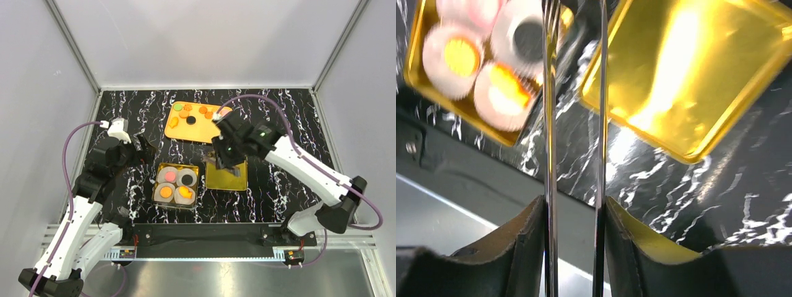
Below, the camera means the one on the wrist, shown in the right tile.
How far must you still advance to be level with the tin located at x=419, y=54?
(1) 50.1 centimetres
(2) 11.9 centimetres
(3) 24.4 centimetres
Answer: (3) 24.4 centimetres
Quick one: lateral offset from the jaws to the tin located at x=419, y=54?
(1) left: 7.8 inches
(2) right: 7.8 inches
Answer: (1) left: 7.8 inches
